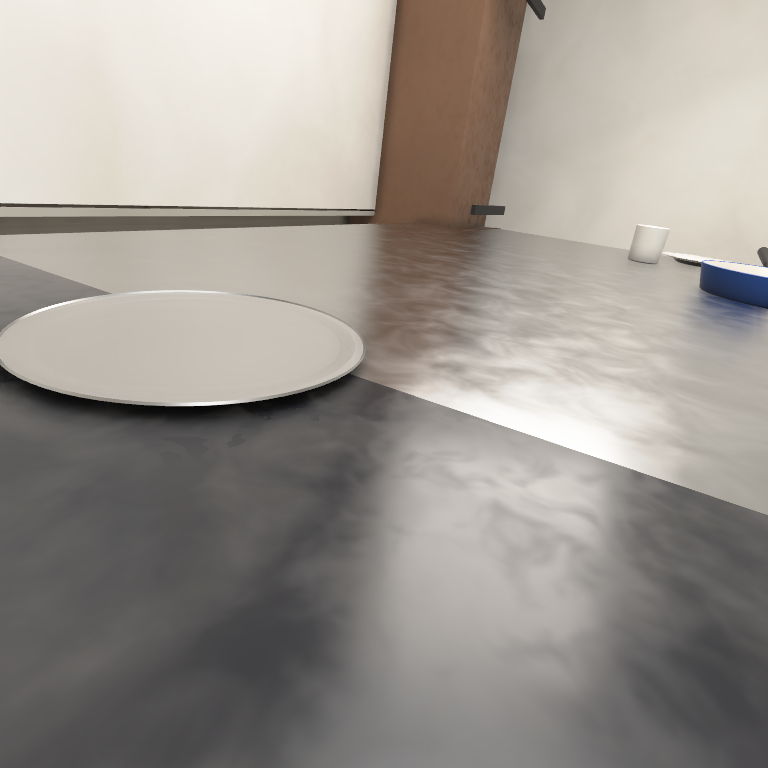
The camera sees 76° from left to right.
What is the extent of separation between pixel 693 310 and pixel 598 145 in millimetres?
1323

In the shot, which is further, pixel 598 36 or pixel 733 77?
pixel 598 36

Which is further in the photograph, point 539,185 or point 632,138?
point 539,185

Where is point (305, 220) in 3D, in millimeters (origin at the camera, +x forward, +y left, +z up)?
(1563, 252, 526)

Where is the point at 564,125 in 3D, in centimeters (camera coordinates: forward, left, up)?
(179.5, -66.6, 95.4)

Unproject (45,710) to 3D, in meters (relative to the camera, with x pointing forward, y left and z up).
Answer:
(0.117, 0.082, -0.079)

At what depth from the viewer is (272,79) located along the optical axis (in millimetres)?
1133

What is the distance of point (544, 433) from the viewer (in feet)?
0.940

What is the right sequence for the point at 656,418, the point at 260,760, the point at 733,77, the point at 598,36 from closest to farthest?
the point at 260,760, the point at 656,418, the point at 733,77, the point at 598,36

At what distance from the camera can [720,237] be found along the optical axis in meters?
1.661

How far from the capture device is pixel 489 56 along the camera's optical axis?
1.462m

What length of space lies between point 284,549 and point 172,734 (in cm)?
6.6

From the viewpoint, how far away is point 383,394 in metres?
0.311

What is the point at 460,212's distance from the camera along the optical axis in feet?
5.316

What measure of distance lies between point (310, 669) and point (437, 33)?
170.3 cm

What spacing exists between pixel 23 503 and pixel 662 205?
2016mm

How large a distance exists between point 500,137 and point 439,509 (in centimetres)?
183.7

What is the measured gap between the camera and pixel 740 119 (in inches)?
61.02

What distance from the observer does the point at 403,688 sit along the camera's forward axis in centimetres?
13.3

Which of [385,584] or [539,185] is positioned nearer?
[385,584]

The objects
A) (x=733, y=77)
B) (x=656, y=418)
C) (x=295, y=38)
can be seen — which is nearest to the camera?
(x=656, y=418)

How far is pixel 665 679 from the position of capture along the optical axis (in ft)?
0.476

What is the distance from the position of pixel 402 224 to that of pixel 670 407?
125.4 centimetres
